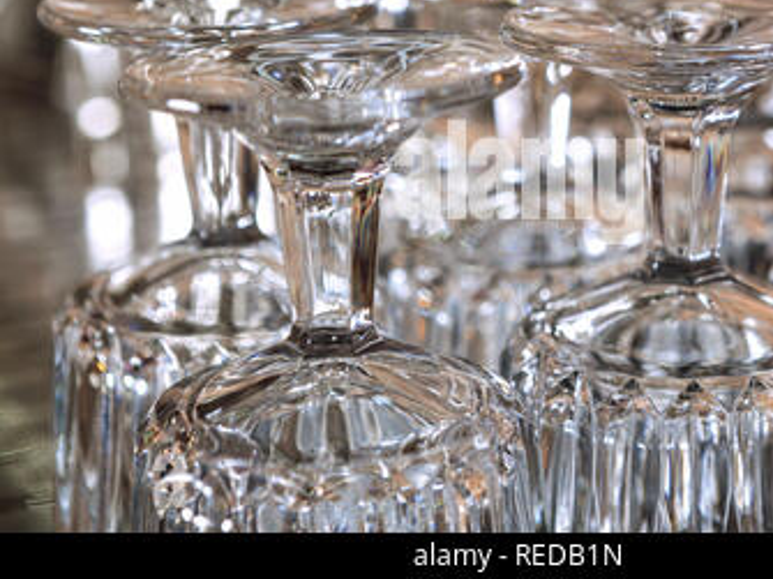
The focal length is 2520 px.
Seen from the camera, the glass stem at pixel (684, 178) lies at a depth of 50cm.
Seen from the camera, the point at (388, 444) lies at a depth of 46cm.
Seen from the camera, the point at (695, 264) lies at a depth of 50cm.
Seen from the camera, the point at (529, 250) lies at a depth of 61cm.
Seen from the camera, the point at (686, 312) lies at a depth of 49cm.
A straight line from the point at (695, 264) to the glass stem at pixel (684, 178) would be 2cm long.
